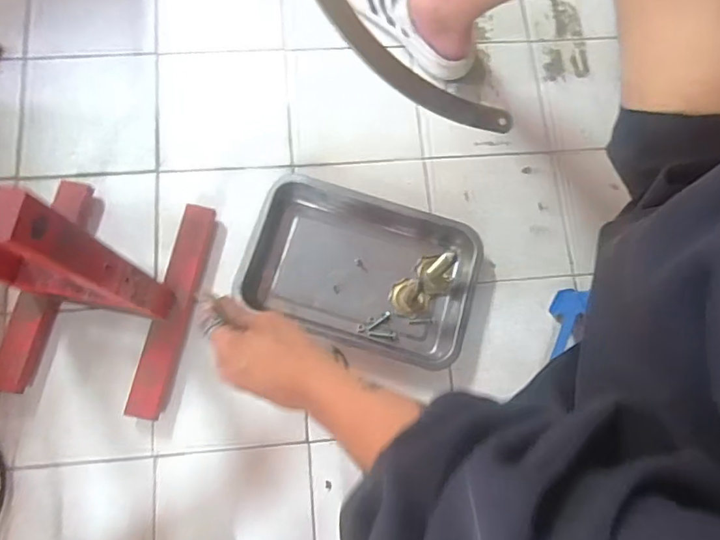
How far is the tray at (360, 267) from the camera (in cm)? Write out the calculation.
Endpoints: (249, 239), (470, 305)
Actual size ~ 32.0 cm
Size in the image = sqrt((470 - 249)**2 + (305 - 239)**2) = 231 px
Focal length ~ 520 px
Distance = focal length * actual size / size in the image = 520 * 32.0 / 231 = 72.0 cm
